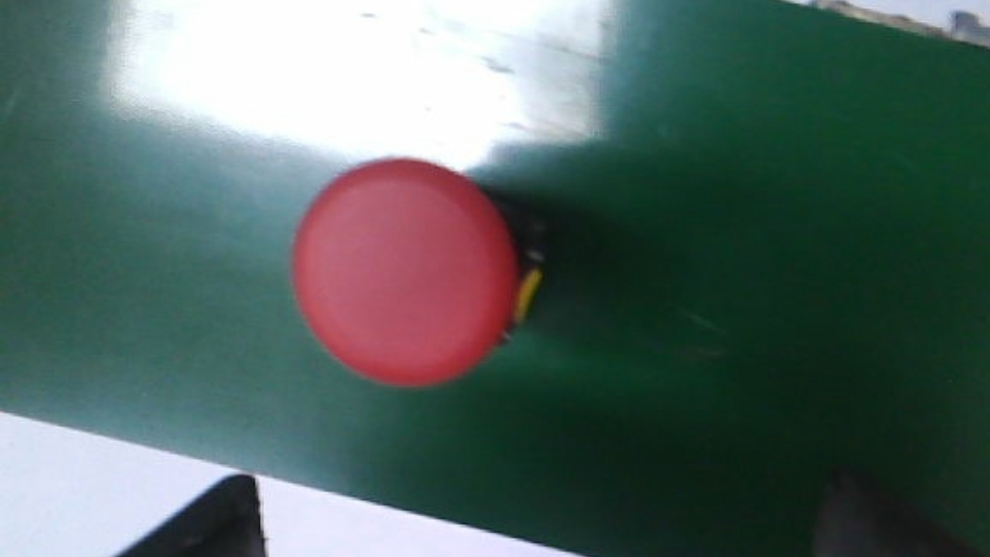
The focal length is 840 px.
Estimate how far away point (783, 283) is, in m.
0.218
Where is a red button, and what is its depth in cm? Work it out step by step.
Location: (405, 259)
Opposite edges: (405, 160), (405, 384)
Size in pixels = 384 - 160 = 224 px
Real size ≈ 3.5 cm
Depth = focal length * real size / size in pixels = 840 * 3.5 / 224 = 13.1 cm
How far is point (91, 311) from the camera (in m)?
0.222
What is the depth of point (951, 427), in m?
0.223
